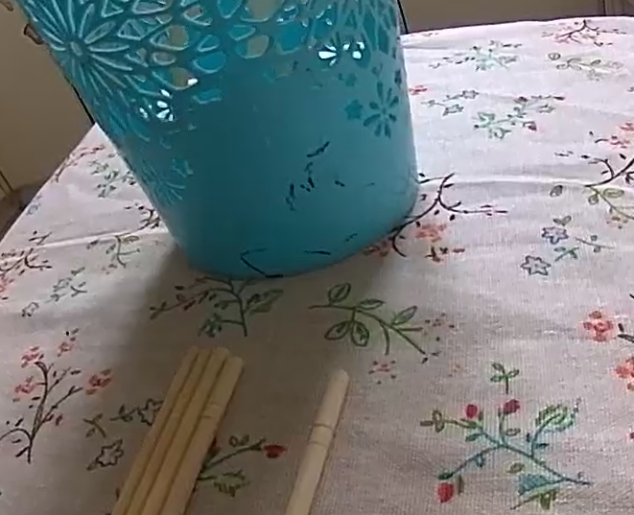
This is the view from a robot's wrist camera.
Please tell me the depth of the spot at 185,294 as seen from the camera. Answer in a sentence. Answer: The estimated depth of the spot at 185,294 from the camera is 21.6 centimetres.
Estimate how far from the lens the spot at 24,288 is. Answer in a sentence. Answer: Relative to the camera, the spot at 24,288 sits at a depth of 25.7 centimetres.
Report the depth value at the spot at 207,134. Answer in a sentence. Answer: The scene depth at the spot at 207,134 is 17.1 centimetres.
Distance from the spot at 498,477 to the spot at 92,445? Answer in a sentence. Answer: In the real scene, the spot at 92,445 and the spot at 498,477 are separated by 12.0 centimetres, point to point.
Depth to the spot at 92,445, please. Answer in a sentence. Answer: Relative to the camera, the spot at 92,445 sits at a depth of 16.6 centimetres.
